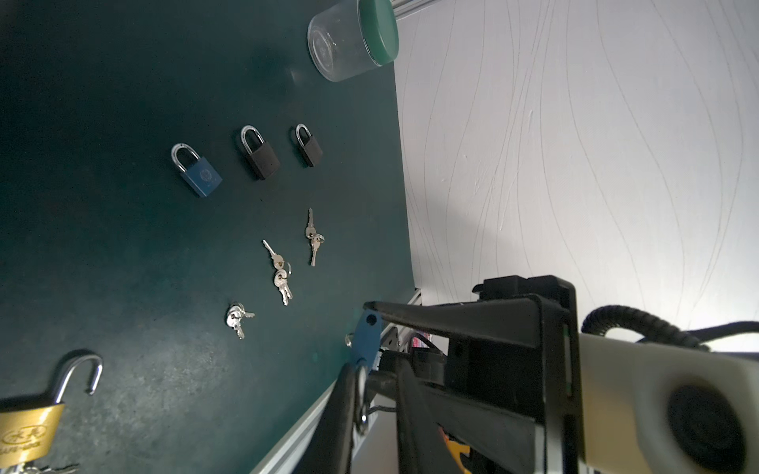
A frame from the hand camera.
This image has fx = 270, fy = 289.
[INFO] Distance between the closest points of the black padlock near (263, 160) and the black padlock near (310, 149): 53mm
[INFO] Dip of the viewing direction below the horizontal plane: 26°
